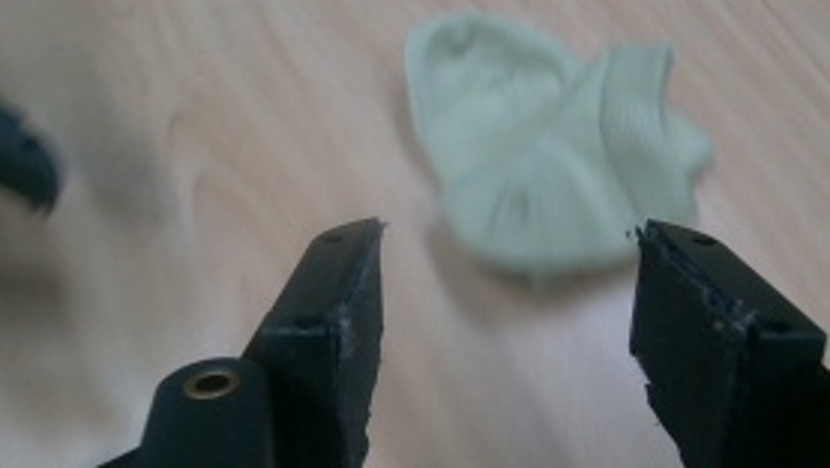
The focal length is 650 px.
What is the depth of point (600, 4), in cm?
24.5
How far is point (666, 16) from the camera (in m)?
0.243
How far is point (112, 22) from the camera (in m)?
0.234
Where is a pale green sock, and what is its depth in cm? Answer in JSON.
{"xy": [564, 151], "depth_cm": 20.3}
